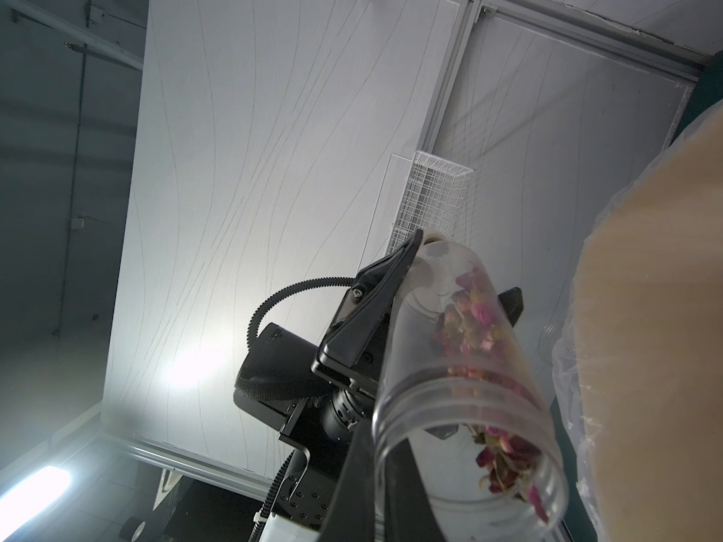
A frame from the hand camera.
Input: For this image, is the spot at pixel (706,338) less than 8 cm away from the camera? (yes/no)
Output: no
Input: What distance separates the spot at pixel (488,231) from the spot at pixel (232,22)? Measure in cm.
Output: roughly 60.5 cm
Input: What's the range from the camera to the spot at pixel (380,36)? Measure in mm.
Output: roughly 542 mm
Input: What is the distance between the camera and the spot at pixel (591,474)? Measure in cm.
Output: roughly 15.7 cm
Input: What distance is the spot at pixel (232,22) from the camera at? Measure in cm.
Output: roughly 56.9 cm
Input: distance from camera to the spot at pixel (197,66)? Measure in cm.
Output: roughly 59.4 cm
